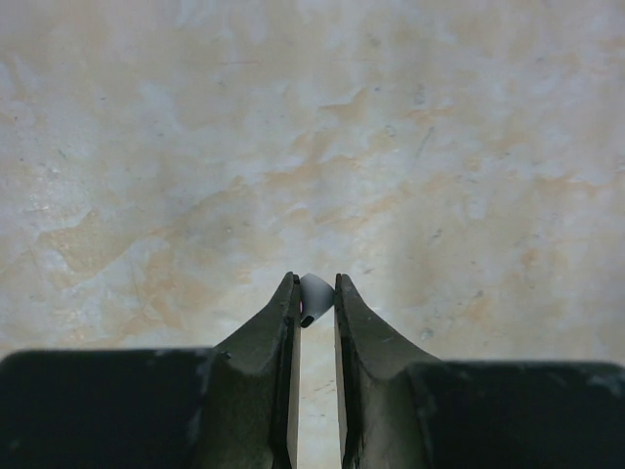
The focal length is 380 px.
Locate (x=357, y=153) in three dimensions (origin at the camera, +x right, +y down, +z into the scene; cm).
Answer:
(2.2, -4.4, 20.7)

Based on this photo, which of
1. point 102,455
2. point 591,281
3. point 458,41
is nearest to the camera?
point 102,455

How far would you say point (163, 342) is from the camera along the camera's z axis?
206 mm

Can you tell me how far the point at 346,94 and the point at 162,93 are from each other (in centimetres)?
9.0

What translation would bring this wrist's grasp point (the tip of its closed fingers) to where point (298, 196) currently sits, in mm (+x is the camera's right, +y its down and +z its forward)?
(-11, -40, 56)

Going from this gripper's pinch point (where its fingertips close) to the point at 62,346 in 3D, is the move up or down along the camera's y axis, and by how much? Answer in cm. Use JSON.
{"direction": "down", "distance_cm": 3.8}

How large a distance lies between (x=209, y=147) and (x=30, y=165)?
0.08 meters

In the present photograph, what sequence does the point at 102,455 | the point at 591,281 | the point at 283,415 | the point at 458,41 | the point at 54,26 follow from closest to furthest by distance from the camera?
the point at 102,455 → the point at 283,415 → the point at 54,26 → the point at 458,41 → the point at 591,281

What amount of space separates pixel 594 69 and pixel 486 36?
77 mm

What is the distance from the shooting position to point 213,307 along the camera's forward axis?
0.683ft

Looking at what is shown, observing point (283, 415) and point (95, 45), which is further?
point (95, 45)

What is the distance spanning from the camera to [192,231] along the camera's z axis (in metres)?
0.20

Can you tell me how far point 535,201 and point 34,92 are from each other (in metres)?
0.28

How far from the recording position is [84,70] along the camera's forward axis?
17.0cm

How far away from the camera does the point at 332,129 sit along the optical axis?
0.20 m

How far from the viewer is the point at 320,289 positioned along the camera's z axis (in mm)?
151

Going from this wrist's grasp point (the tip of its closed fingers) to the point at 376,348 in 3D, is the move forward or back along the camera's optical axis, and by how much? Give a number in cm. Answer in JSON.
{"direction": "back", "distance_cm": 7.0}

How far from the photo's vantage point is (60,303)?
0.19m

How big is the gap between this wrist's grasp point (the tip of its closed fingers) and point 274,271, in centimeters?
6.7

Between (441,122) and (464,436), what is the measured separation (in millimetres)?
209

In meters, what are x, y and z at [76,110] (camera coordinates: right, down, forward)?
(-0.110, -0.057, 0.172)

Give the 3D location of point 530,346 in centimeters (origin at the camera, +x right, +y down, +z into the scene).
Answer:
(15.1, 7.9, 26.7)

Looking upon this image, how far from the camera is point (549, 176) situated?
23.9 centimetres

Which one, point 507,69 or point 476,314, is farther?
point 476,314

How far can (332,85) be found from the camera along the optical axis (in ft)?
0.64

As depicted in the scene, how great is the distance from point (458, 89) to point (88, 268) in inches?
8.57

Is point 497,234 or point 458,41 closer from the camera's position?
point 458,41
